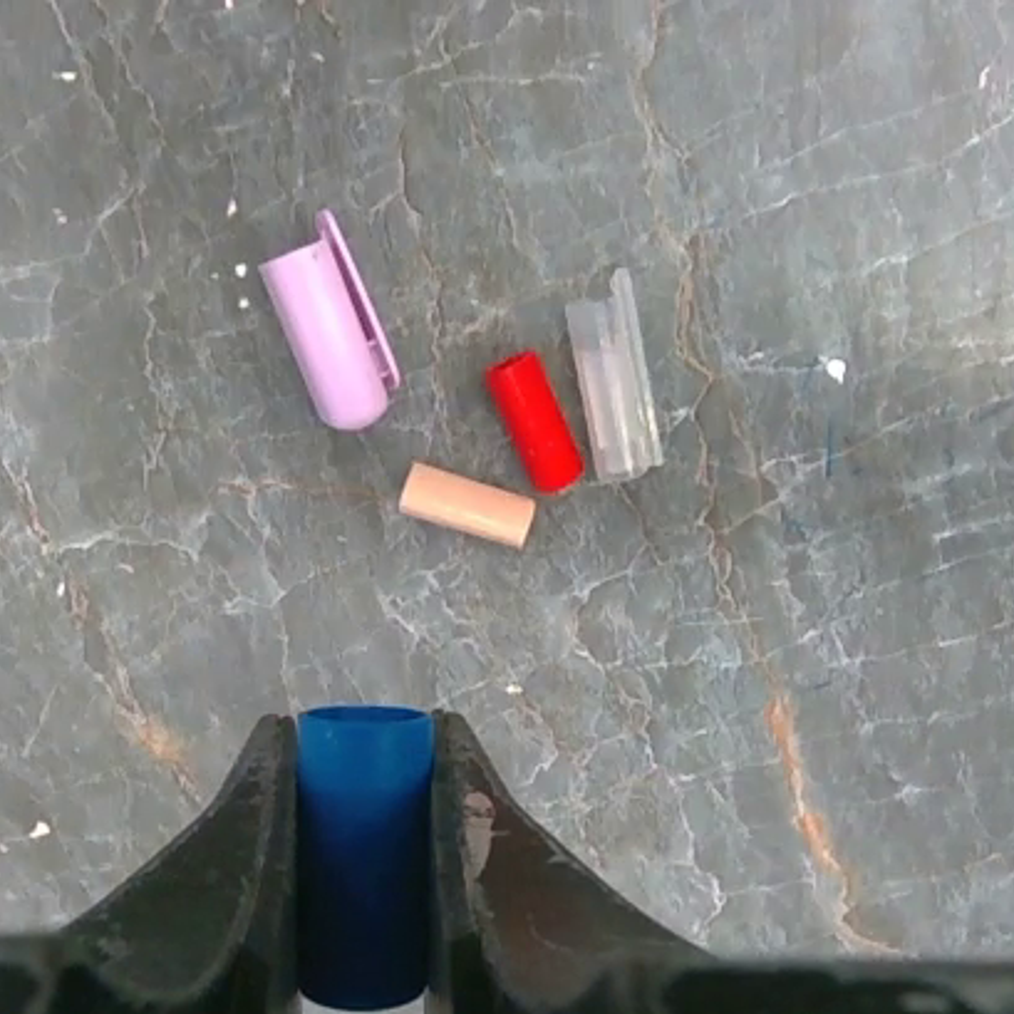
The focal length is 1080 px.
From the camera, how far is the lilac cap seen at [330, 335] (cm)? Use a full sentence. The z-distance from the camera to the lilac cap seen at [330, 335] is 22.5 cm.
The lilac cap seen at [330, 335]: how long (cm)? Use a full sentence. Judging from the image, the lilac cap seen at [330, 335] is about 3.8 cm long.
So how far away from us is the red cap seen at [534, 417] in this picture (cm)? Use a full sentence. Relative to the camera, the red cap seen at [534, 417] sits at a depth of 23.6 cm.
Which has the lower depth value, the peach cap seen at [469, 504] or the blue cap seen at [365, 856]? Use a full sentence. In this photo, of the peach cap seen at [469, 504] and the blue cap seen at [365, 856], the one closer to the camera is the blue cap.
